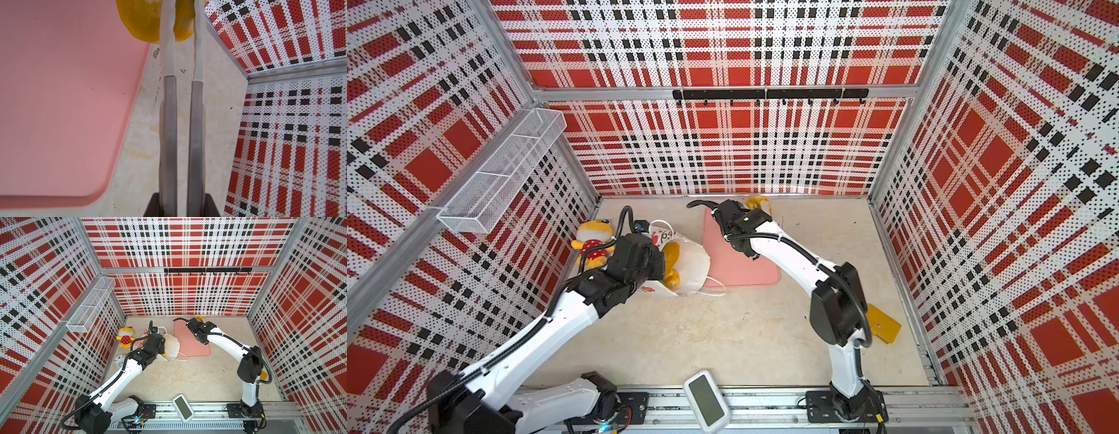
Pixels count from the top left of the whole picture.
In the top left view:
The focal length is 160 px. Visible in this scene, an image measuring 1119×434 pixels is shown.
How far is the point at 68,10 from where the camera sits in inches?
8.50

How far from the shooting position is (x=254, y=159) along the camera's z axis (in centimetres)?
52.4

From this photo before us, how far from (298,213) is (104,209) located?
471 mm

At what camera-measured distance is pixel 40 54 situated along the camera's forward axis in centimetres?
19.6

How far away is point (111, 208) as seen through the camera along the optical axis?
0.253m

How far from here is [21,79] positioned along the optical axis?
18.6 cm

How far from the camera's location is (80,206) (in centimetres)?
21.2

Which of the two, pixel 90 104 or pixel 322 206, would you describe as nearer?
pixel 90 104

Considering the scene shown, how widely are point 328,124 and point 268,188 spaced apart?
0.230 metres

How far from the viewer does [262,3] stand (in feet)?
1.261

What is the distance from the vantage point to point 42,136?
0.197m

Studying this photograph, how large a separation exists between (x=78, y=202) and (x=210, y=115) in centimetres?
32.9

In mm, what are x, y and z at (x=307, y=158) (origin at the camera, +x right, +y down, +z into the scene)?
(370, 128, 427)

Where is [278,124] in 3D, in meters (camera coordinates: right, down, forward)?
(0.342, 0.049, 0.509)

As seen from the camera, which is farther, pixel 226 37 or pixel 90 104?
pixel 226 37

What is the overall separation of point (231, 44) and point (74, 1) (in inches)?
17.12

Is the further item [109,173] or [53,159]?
[109,173]

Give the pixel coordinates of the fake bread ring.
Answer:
(142, 7)
